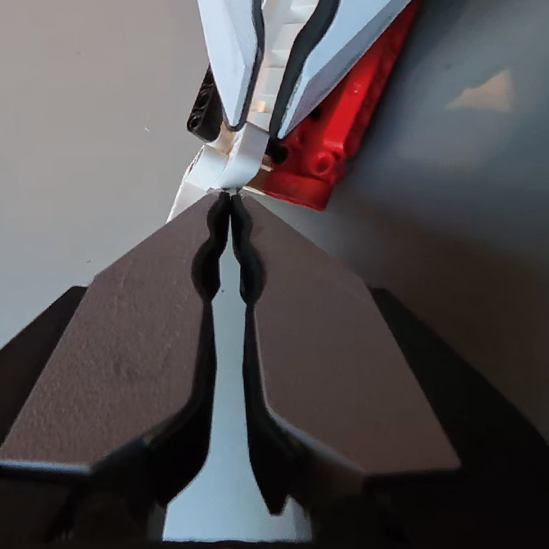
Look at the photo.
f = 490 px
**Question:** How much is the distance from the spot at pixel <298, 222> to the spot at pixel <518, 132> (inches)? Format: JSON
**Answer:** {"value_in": 2.6}

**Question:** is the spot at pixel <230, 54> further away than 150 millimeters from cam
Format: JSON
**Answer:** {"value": false}

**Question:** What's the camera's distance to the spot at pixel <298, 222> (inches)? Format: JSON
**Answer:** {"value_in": 6.2}

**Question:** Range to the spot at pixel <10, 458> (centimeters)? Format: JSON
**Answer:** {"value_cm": 6.4}

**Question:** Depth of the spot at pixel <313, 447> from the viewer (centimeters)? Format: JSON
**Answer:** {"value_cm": 6.9}

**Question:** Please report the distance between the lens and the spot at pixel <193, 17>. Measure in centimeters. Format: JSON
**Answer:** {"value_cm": 18.6}

